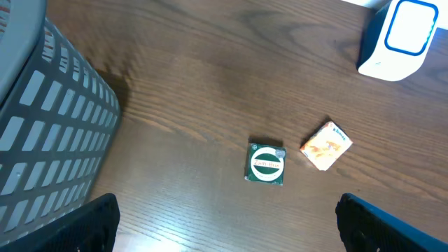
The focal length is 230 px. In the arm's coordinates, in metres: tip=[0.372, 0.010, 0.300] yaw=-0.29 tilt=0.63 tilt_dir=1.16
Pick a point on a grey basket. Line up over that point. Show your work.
Grey basket: at (59, 108)
Going straight down, the gripper lands at: (209, 175)
Gap right in the picture ≈ -0.141 m
Gap up in the picture ≈ 0.067 m
Picture right, in the arm's axes = (cos(yaw), sin(yaw)) = (cos(-0.29), sin(-0.29)) = (0.958, -0.286)
Picture up, in the arm's axes = (-sin(yaw), cos(yaw)) = (0.286, 0.958)
Move = gap right × picture right + gap up × picture up = -0.141 × (0.958, -0.286) + 0.067 × (0.286, 0.958) = (-0.116, 0.105) m
Target = tip + move = (0.372, 0.010) + (-0.116, 0.105) = (0.256, 0.115) m
Distance to move = √((-0.116)² + 0.105²) = 0.156 m
Lined up before the move (within 0.02 m)? 0.156 ≥ 0.02, so no
